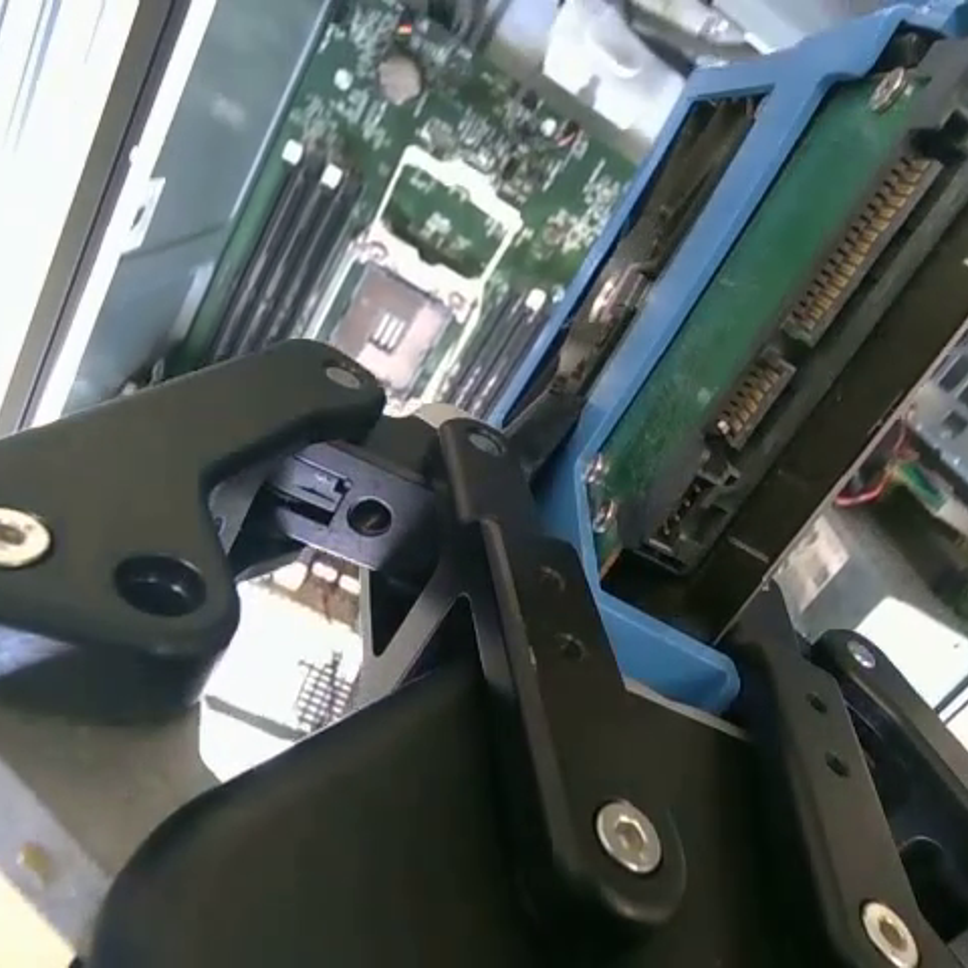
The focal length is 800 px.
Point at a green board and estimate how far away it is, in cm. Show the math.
Location: (823, 180)
Edges: (616, 503), (872, 109)
Apparent size = √((872 − 616)² + (503 − 109)²) = 470 px
Physical size ≈ 6.8 cm
Depth = focal length × physical size / apparent size = 800 × 6.8 / 470 = 11.6 cm
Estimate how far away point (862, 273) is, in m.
0.11
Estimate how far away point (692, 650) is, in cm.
11.2
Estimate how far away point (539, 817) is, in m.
0.07
